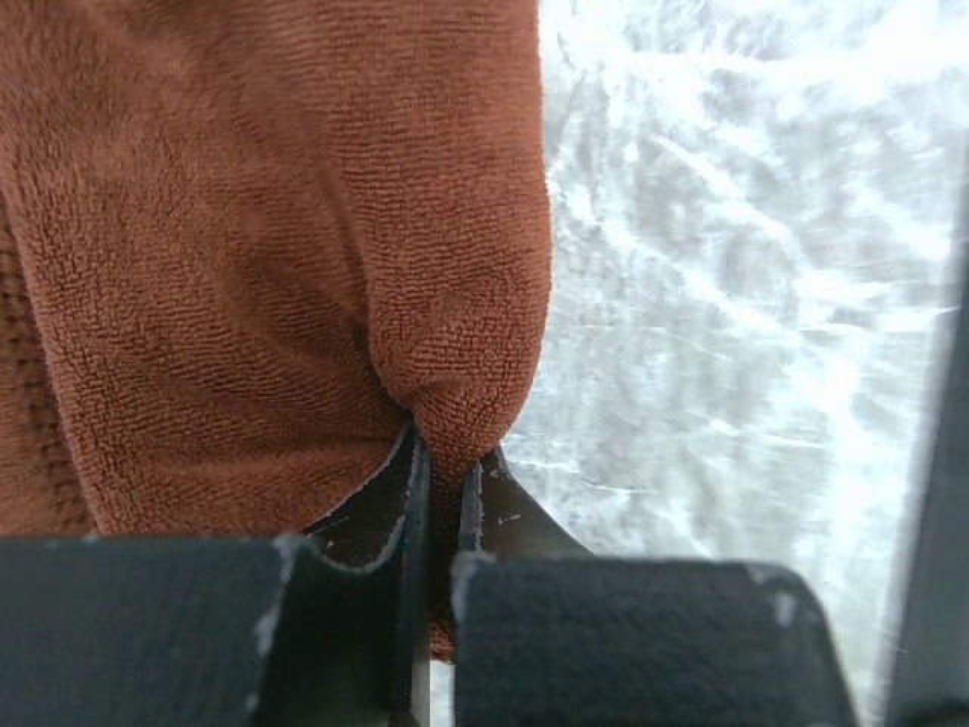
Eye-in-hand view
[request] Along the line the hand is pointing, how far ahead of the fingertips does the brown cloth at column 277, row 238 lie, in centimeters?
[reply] The brown cloth at column 277, row 238 is 1.7 centimeters ahead.
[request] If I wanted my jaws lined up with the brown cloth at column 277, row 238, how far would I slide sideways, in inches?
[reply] Just about 1.5 inches left.
